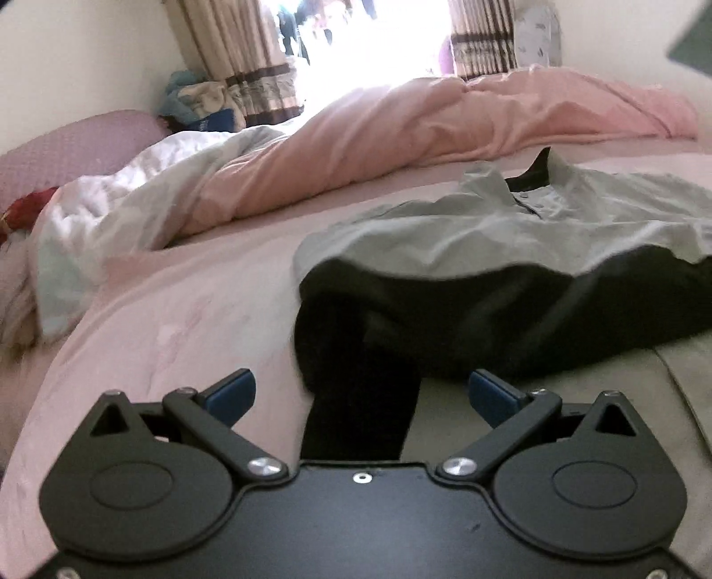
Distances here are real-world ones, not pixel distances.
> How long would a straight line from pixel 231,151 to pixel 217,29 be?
approx 74.2 inches
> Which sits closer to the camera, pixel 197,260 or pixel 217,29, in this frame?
Pixel 197,260 is closer to the camera.
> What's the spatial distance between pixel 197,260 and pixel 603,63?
About 90.7 inches.
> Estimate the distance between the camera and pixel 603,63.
The depth is 49.4 inches.
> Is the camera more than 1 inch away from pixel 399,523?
yes
